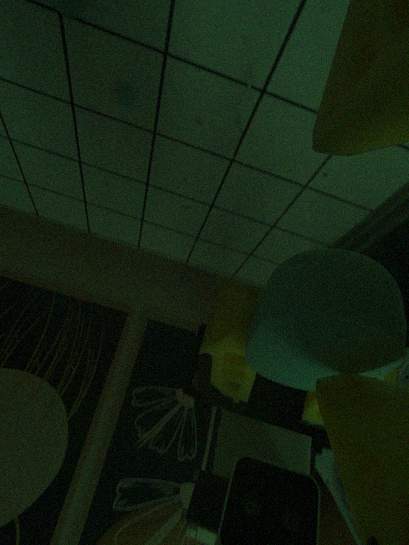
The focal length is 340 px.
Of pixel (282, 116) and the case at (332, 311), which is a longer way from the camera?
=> pixel (282, 116)
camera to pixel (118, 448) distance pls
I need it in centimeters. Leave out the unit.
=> 60.4
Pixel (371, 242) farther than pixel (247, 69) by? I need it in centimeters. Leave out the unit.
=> 18.4
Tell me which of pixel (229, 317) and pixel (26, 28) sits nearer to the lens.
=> pixel (229, 317)
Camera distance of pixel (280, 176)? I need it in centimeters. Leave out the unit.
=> 42.9
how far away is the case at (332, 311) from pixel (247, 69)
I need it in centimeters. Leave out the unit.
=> 30.8
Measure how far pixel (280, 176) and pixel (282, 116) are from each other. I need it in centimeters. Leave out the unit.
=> 9.0
